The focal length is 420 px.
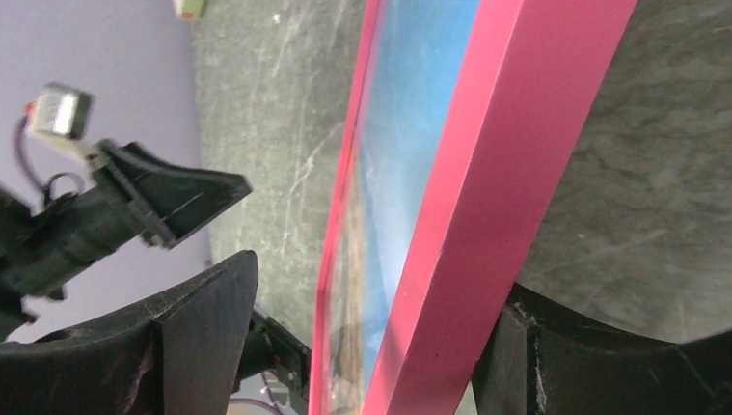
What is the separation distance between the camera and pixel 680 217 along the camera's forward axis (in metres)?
0.223

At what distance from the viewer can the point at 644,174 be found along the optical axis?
0.233 metres

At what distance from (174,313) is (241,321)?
0.146 ft

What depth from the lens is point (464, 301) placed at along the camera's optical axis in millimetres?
96

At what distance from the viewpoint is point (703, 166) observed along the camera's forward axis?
0.693 ft

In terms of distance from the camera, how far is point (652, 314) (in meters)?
0.240

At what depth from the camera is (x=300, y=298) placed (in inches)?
22.83

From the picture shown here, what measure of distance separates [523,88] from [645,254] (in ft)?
0.713

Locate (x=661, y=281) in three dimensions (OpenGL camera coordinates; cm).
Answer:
(16.9, -4.2, -23.4)

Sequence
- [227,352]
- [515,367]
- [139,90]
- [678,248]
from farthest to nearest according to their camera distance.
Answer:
[139,90] → [678,248] → [227,352] → [515,367]

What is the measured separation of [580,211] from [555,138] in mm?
211

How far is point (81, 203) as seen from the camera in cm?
36.2

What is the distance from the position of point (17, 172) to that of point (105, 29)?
26.9cm

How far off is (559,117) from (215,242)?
82.1 centimetres

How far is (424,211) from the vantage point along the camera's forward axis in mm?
101

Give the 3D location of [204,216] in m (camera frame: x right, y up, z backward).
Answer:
(-0.142, -0.008, -0.371)

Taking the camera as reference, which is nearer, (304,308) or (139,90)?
(304,308)

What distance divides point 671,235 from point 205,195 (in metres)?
0.343

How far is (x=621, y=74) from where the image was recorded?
23.4cm

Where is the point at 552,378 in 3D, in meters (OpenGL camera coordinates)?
(0.031, -0.029, -0.069)

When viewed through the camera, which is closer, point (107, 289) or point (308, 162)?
point (308, 162)

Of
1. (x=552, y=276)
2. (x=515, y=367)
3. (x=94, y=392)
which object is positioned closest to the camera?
(x=94, y=392)

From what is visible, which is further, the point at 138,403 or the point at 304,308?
the point at 304,308
